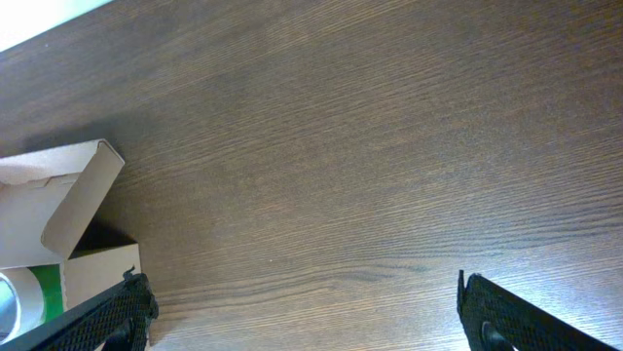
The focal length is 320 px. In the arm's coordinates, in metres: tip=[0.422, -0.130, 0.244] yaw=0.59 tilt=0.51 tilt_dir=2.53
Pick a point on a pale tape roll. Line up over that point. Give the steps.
Pale tape roll: pixel (20, 278)
Going straight down, the gripper lands at: (356, 217)
Error right in the image ≈ -0.367 m
Error up in the image ≈ -0.074 m
Image right, in the arm's axes = (cos(yaw), sin(yaw)) = (cos(0.59), sin(0.59)) = (0.831, 0.556)
Image up, in the arm's axes = (-sin(yaw), cos(yaw)) = (-0.556, 0.831)
Move = error right × image right + error up × image up = -0.367 × (0.831, 0.556) + (-0.074) × (-0.556, 0.831) = (-0.264, -0.266) m
New position = tip + move = (0.422, -0.130) + (-0.264, -0.266) = (0.158, -0.396) m
Distance to move = √((-0.264)² + (-0.266)²) = 0.375 m
Already lined up (within 0.02 m)? 0.375 ≥ 0.02, so no
